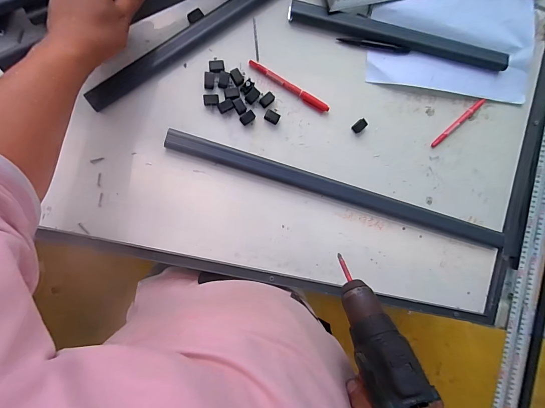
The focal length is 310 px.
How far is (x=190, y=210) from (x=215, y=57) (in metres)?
0.23

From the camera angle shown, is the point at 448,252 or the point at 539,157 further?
the point at 539,157

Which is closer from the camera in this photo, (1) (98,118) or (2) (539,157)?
(1) (98,118)

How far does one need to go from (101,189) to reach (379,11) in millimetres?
503

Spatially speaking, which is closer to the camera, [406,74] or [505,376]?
[406,74]

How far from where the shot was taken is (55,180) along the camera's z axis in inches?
17.08

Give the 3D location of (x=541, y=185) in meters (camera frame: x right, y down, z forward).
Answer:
(0.520, -0.035, 0.605)

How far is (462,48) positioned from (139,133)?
0.54 meters

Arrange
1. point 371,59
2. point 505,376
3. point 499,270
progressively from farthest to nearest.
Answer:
point 505,376, point 499,270, point 371,59

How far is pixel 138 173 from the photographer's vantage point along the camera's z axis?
46.0cm

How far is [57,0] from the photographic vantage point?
343mm

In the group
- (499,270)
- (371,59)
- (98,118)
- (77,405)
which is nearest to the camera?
(77,405)

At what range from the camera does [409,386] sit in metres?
0.28

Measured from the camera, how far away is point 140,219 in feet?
1.54

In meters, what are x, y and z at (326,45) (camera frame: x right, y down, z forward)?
(0.084, -0.248, 0.490)

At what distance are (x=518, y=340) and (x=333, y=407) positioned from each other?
0.54 metres

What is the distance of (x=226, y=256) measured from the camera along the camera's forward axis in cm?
48.6

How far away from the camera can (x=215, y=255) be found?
48.6 centimetres

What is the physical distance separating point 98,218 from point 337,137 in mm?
379

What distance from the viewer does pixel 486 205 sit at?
54.0cm

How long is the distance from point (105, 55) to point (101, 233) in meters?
0.24

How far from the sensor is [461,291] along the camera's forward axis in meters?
0.55

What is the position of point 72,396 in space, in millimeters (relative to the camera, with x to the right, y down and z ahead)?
(-120, 116, 188)
